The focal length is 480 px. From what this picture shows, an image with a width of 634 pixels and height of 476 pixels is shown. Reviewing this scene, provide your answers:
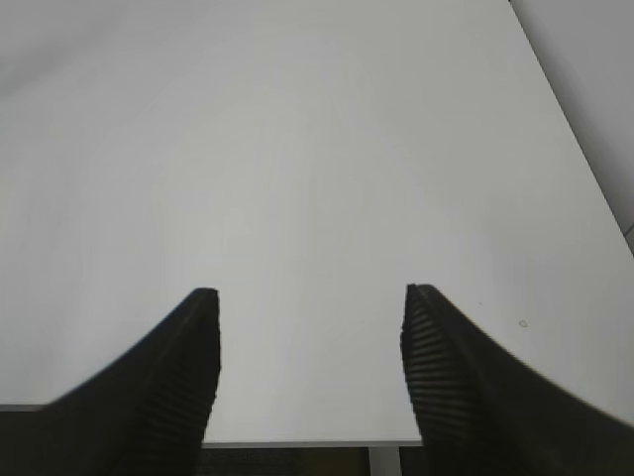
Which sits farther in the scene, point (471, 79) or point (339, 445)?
point (471, 79)

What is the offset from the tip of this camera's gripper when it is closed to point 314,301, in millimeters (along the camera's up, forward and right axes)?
(-31, 210, -2)

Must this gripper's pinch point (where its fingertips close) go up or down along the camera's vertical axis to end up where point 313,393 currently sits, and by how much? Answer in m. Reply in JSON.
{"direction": "down", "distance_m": 0.080}

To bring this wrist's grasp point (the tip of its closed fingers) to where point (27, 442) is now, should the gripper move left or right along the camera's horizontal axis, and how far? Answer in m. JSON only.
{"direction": "left", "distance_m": 0.036}

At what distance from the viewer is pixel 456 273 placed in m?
0.343

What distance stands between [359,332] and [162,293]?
138 mm

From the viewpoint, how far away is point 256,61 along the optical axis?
18.82 inches

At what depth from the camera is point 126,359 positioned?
85 millimetres

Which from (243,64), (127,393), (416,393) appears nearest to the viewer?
(127,393)

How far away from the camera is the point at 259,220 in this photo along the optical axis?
14.59 inches

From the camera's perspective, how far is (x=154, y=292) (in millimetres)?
340

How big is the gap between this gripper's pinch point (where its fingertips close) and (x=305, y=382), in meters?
0.195

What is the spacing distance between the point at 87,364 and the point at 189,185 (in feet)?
0.490

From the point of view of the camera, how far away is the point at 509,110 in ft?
1.432

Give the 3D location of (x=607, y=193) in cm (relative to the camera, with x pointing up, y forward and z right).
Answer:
(2.2, 42.5, 24.9)

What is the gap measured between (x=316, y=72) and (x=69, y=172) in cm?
23.6

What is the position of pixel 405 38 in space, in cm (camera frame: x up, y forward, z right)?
(18.5, 49.9, 8.8)

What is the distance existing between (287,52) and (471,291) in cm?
29.7

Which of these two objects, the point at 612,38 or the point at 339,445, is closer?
the point at 339,445

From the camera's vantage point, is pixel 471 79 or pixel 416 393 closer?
pixel 416 393

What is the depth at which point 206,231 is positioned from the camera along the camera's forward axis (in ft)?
1.202

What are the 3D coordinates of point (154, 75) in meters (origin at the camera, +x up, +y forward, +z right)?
(0.138, 0.469, -0.159)

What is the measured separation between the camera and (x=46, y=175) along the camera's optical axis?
1.307ft

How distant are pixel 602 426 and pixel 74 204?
392 millimetres

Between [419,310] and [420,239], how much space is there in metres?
0.259

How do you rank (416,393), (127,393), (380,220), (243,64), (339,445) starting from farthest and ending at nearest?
1. (243,64)
2. (380,220)
3. (339,445)
4. (416,393)
5. (127,393)

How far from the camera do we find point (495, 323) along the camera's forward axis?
321 mm
